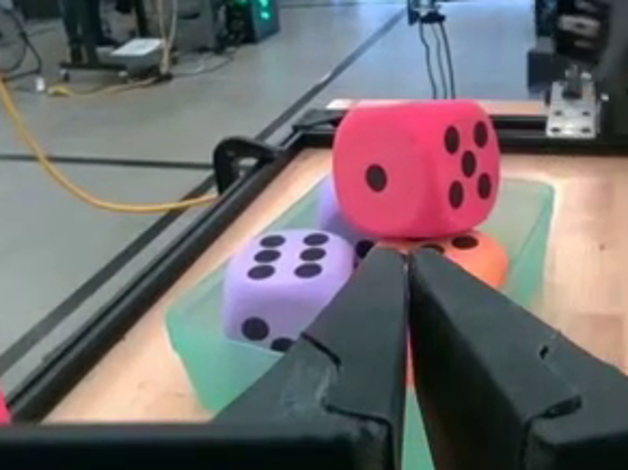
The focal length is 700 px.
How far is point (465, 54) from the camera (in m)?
3.814
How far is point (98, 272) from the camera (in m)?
2.258
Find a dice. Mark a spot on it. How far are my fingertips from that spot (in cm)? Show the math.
Where the fingertips would meet: pixel (402, 271), depth ≈ 11.0 cm
Dice: pixel (413, 169), depth ≈ 40.3 cm
Forward = object depth - fingertip depth = 40.3 - 11.0 = 29.3 cm
Right of the fingertips ≈ 3.3 cm
Down from the fingertips ≈ -0.7 cm
Distance = √(forward² + right² + down²) = √(29.3² + 3.3² + (-0.7)²) = 29.5 cm
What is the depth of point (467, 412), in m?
0.074
